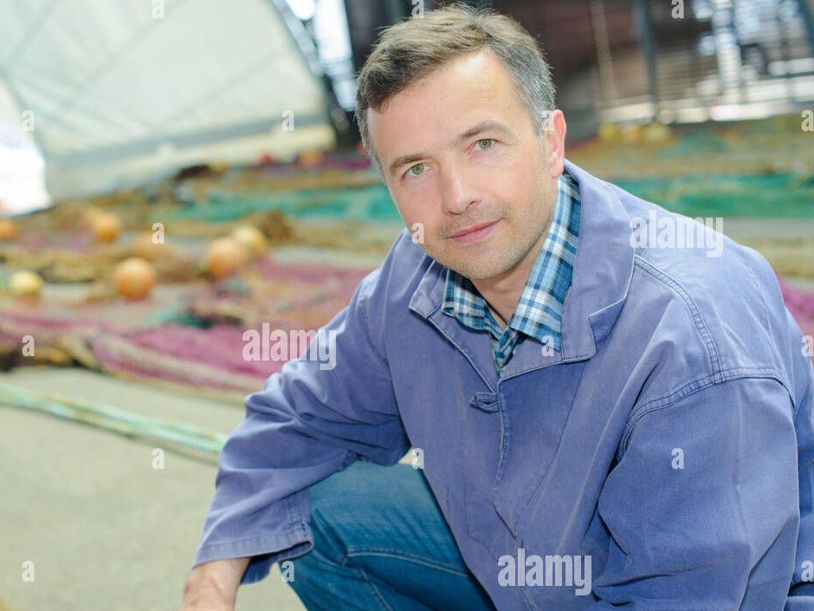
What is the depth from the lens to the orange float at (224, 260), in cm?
612.9
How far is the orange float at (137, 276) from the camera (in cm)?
608.6
